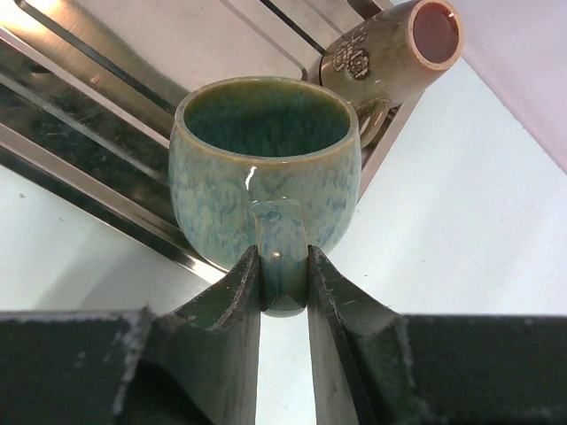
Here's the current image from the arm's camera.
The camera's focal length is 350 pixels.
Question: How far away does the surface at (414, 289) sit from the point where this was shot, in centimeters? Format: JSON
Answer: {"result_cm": 31.4}

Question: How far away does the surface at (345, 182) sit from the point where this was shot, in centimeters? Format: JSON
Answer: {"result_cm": 16.4}

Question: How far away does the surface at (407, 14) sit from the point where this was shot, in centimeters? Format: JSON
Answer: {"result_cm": 19.7}

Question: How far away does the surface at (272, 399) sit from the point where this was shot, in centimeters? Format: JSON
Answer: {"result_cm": 27.4}

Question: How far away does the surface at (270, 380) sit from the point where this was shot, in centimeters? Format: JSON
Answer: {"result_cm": 27.2}

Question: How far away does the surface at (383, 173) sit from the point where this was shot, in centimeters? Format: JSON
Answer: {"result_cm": 29.8}

